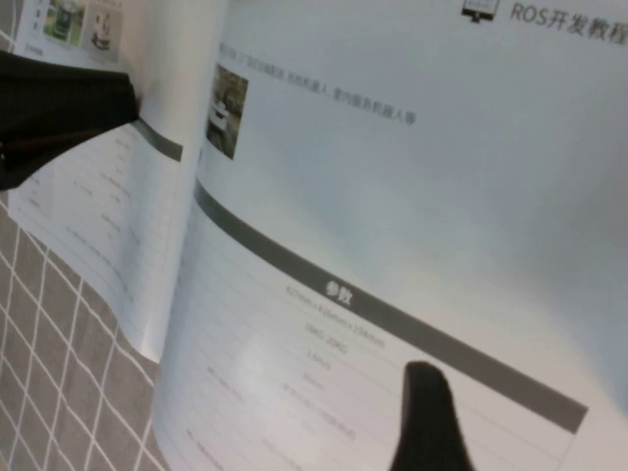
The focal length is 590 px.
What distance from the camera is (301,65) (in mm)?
182

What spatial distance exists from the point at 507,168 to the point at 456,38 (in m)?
0.035

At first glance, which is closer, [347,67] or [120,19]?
[347,67]

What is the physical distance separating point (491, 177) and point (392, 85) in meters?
0.037

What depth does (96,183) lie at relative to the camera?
340 millimetres

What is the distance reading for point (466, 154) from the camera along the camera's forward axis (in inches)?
5.94

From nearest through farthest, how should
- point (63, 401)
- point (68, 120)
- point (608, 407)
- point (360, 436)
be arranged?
point (608, 407) < point (360, 436) < point (68, 120) < point (63, 401)

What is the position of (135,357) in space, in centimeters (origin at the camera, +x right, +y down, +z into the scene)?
(-10.0, 6.2, 33.9)

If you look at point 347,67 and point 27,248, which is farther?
point 27,248

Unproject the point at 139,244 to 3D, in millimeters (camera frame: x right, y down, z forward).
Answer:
(-89, -2, 308)

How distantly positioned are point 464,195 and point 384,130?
0.029 meters

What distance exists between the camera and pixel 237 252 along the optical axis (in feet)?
0.681

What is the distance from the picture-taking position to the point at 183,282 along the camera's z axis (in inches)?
9.62

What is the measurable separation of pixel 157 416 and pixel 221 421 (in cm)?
5.1

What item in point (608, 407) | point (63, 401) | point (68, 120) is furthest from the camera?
point (63, 401)

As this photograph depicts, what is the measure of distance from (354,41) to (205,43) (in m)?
0.112

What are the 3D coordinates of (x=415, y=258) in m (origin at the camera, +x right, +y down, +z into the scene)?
(0.028, 0.003, 0.163)

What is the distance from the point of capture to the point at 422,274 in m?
0.162

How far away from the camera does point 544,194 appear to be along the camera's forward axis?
0.140 metres

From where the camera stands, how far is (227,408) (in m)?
0.216

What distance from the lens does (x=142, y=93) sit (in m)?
0.295

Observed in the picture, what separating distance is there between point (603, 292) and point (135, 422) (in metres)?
0.282
